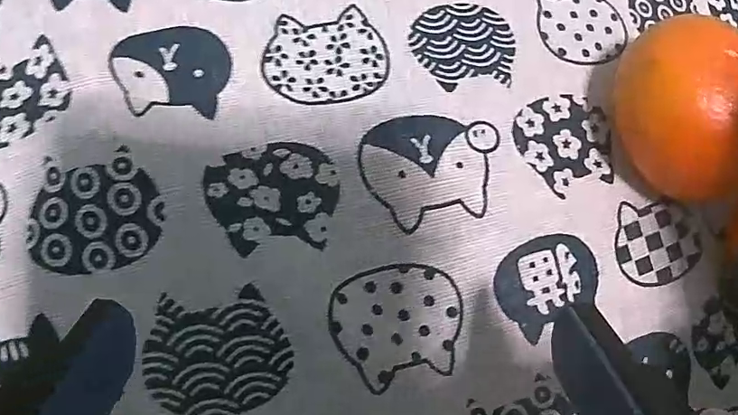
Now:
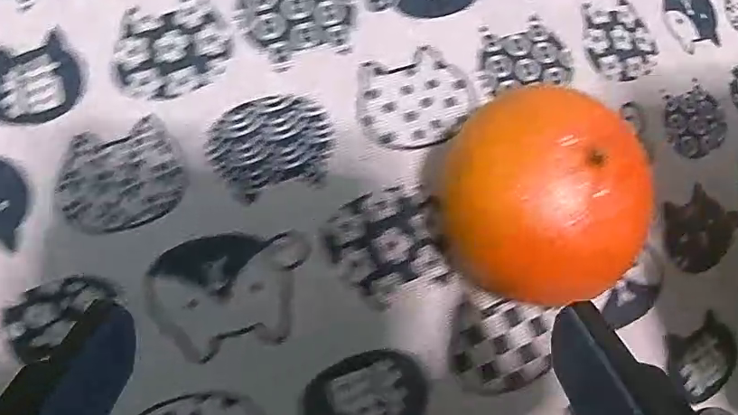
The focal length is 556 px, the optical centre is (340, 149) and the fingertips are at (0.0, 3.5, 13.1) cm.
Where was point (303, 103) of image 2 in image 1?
[490, 12]
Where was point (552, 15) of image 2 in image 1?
out of view
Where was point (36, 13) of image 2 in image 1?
out of view
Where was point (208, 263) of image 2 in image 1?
[414, 140]
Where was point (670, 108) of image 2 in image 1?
out of view
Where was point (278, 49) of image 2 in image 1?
out of view
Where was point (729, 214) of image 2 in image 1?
out of view
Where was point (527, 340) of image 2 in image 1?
[673, 240]
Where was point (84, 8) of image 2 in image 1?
out of view
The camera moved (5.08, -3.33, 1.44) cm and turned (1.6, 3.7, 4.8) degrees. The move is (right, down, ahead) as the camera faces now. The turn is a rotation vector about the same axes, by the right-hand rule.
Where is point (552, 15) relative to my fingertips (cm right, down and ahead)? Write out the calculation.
Match in image 1: out of view, so can't triangulate
Depth by eye ≈ 21.0 cm
Right of the camera ≈ 8.6 cm
Down from the camera ≈ -5.5 cm
From the fingertips = (right, down, depth) − fingertips = (8.6, -5.5, 21.0) − (0.0, 3.5, 13.1) = (8.6, -9.0, 7.9) cm
Between the fingers? no
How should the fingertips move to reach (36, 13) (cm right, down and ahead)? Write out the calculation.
Match in image 1: out of view, so can't triangulate
Depth by eye ≈ 17.3 cm
Right of the camera ≈ -10.9 cm
Down from the camera ≈ -4.9 cm
From the fingertips = (right, down, depth) − fingertips = (-10.9, -4.9, 17.3) − (0.0, 3.5, 13.1) = (-10.9, -8.4, 4.2) cm
Between the fingers? no
